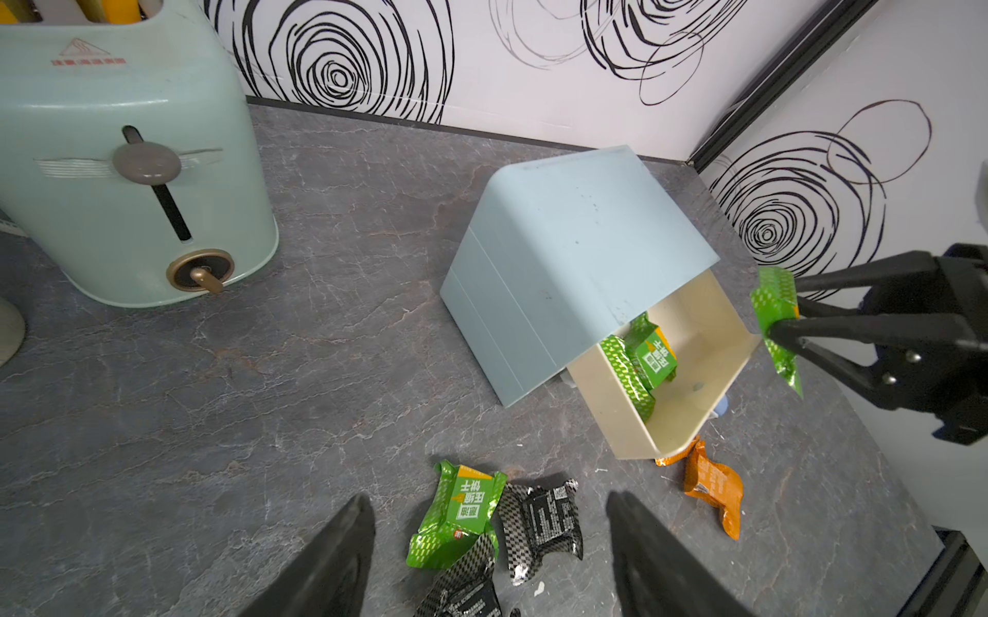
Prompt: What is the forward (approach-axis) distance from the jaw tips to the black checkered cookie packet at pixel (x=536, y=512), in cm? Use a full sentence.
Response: The along-axis distance from the fingertips to the black checkered cookie packet at pixel (x=536, y=512) works out to 12.5 centimeters.

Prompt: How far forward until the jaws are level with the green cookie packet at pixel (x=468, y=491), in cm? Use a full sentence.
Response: Counting only the direction the gripper points, the green cookie packet at pixel (x=468, y=491) is ahead of the jaw tips by 12.2 centimeters.

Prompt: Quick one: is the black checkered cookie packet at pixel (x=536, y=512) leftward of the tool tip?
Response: no

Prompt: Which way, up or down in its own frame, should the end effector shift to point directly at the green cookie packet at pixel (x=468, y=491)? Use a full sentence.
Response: To aim directly at the green cookie packet at pixel (x=468, y=491), the end effector must shift, in its own frame, down.

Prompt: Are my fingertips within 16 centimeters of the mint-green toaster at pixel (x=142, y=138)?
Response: no

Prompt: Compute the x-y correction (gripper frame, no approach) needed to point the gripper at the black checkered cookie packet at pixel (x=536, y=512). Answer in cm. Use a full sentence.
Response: The sideways and vertical offset from the gripper's axis to the black checkered cookie packet at pixel (x=536, y=512) is 3.9 centimeters right and 18.4 centimeters down.

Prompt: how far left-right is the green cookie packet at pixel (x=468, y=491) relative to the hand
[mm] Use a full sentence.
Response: The lateral offset of the green cookie packet at pixel (x=468, y=491) from the gripper fingertips is 17 millimeters left.

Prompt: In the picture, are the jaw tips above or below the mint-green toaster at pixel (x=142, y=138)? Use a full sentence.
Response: The jaw tips appear below the mint-green toaster at pixel (x=142, y=138) in the picture.

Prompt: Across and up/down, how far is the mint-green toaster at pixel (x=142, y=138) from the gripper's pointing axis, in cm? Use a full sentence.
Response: To center the mint-green toaster at pixel (x=142, y=138) on the tool axis, the gripper moves 17.4 centimeters left and 8.3 centimeters up.

